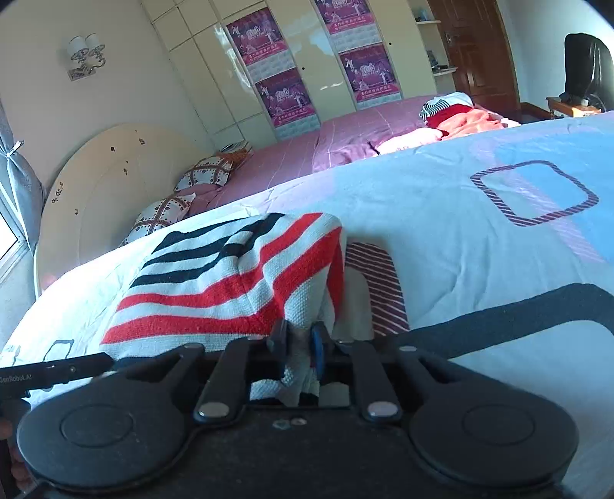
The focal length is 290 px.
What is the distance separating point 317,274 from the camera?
14.3 centimetres

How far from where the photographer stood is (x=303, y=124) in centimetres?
226.2

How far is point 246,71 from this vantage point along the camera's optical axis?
1976 millimetres

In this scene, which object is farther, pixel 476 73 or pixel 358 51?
pixel 476 73

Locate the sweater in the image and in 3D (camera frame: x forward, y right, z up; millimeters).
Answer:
(230, 280), at (170, -42, -11)

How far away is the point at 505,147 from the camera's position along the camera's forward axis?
10.41 inches

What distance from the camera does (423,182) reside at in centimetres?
27.4

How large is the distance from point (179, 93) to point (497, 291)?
2.611 metres

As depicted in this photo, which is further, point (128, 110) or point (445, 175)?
point (128, 110)

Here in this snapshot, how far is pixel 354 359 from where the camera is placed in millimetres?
84

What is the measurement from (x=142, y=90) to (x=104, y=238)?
1222mm

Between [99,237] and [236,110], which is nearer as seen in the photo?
[99,237]

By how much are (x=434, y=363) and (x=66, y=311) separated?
23.71 inches

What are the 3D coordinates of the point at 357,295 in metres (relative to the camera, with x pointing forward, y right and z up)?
(0.198, 0.040, -0.023)

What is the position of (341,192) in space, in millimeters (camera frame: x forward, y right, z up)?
(323, 47, 82)

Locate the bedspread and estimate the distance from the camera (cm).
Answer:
(479, 245), 18.4 cm

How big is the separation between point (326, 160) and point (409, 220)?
937 millimetres

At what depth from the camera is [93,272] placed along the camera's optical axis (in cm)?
51.3

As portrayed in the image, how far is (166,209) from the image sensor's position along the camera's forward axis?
119.0 cm
